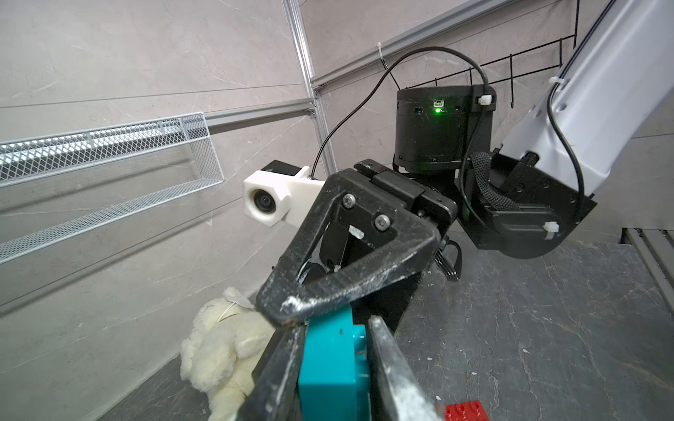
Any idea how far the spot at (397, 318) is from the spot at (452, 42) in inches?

24.7

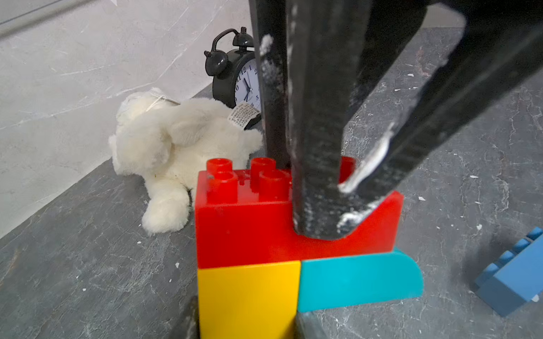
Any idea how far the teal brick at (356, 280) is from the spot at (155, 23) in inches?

21.7

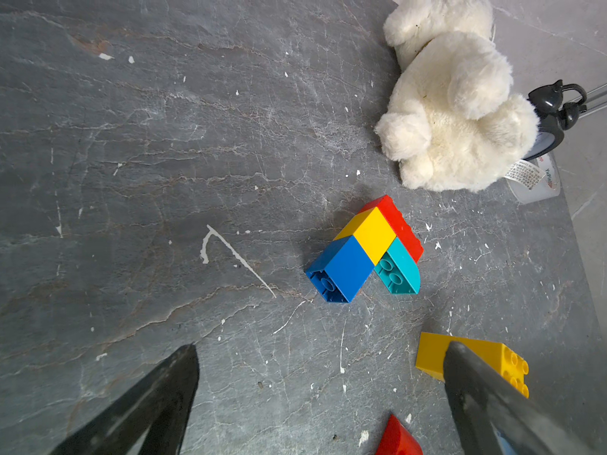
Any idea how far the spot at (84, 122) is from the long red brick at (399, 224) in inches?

9.5

